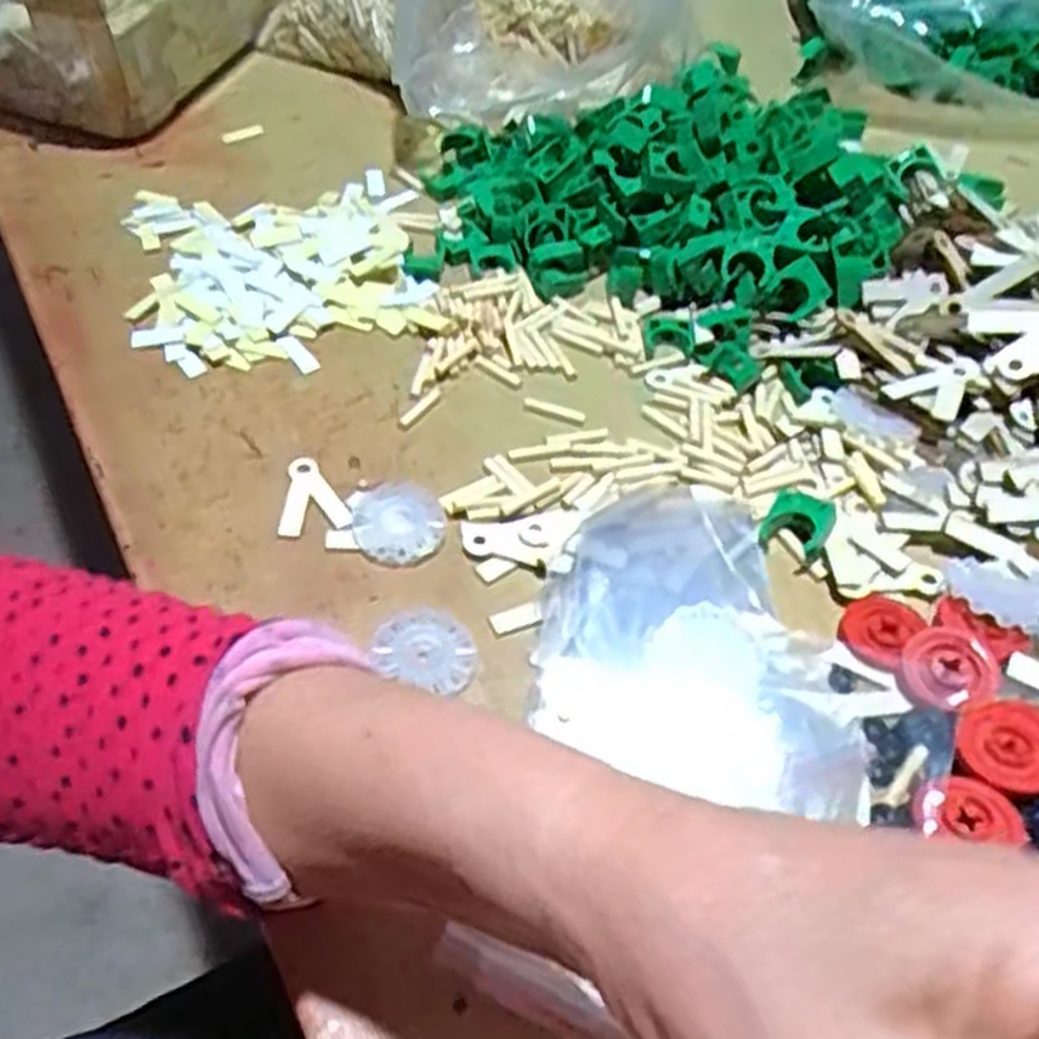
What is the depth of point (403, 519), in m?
0.425
